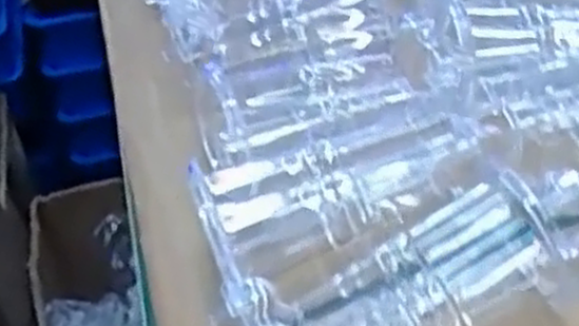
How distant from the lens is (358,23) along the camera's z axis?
0.50 m

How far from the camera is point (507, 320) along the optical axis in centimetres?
35.0

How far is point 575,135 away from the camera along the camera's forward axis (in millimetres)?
401

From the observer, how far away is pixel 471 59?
438 mm

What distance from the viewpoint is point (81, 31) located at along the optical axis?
1.12 m

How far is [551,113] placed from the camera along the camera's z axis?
1.331 ft

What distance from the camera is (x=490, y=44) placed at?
0.44 metres

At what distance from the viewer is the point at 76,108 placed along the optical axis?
1.24m

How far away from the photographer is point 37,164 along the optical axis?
1387 mm
